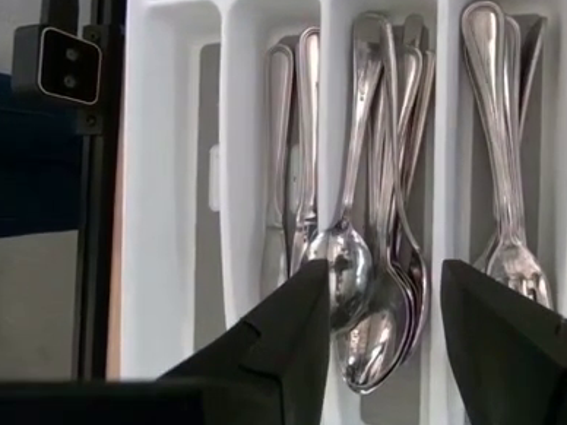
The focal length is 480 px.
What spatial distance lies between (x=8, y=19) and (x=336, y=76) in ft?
5.833

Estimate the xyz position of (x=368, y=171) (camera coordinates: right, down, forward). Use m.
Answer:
(0.048, -0.023, 0.257)

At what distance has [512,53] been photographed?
8.59 inches

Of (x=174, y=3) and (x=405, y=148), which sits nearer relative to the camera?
(x=405, y=148)

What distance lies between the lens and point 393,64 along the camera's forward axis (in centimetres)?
24.7

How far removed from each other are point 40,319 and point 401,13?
164.3 cm

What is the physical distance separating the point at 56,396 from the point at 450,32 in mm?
229

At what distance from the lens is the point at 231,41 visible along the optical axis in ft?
0.880

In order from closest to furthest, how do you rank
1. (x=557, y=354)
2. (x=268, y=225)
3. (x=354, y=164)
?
(x=557, y=354)
(x=354, y=164)
(x=268, y=225)

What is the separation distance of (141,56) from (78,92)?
69 mm

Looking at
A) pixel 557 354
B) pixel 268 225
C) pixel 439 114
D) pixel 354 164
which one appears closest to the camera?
pixel 557 354

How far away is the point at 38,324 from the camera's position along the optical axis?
62.99 inches

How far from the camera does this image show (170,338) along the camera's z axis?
31.7 centimetres

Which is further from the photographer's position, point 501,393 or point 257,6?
point 257,6

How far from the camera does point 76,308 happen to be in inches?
14.97

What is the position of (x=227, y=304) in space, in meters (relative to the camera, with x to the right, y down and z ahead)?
(-0.031, 0.053, 0.283)

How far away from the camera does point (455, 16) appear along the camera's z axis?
0.218 metres

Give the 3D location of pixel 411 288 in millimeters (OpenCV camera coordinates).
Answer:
(66, 39, 238)

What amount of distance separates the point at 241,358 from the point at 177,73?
276 millimetres

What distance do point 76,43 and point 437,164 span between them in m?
0.251

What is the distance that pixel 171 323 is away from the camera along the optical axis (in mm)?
318

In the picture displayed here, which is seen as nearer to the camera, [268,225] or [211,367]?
[211,367]

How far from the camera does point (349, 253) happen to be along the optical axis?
0.845 feet
